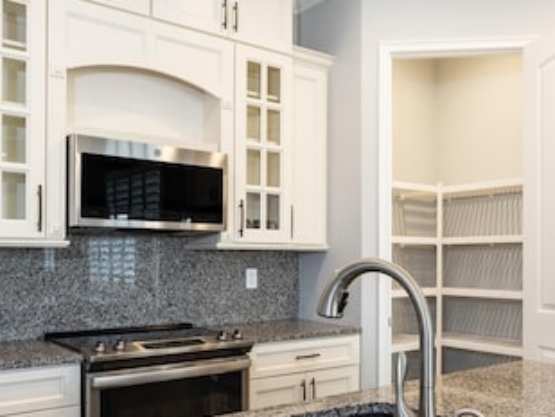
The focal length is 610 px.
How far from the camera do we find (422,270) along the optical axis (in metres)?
3.95

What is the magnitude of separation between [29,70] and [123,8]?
491 millimetres

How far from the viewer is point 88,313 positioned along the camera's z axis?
2864 mm

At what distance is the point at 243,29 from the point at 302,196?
2.88 feet

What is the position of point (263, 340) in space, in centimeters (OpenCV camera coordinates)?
(-6, 60, 273)

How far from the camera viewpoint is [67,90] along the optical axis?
2738 millimetres

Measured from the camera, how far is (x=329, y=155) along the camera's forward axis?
342 centimetres

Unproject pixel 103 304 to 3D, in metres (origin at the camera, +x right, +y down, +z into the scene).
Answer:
(-0.80, 0.45, 2.90)

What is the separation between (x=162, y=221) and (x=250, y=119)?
779 mm

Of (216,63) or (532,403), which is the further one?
(216,63)

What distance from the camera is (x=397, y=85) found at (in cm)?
420

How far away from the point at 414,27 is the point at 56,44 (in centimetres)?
170

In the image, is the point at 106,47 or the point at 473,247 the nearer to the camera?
the point at 106,47

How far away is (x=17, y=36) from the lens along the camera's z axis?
256 centimetres

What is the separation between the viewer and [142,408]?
2.30 m

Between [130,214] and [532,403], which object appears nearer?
[532,403]

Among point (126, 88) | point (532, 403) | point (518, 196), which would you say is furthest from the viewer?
point (518, 196)

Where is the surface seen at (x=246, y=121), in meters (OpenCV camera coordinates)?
(-0.14, -0.42, 3.12)

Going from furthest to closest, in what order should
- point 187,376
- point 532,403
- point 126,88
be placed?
point 126,88, point 187,376, point 532,403

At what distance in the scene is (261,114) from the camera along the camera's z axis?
10.3 ft

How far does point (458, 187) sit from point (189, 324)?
1.93 meters

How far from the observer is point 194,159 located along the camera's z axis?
111 inches

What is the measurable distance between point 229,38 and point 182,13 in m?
0.25
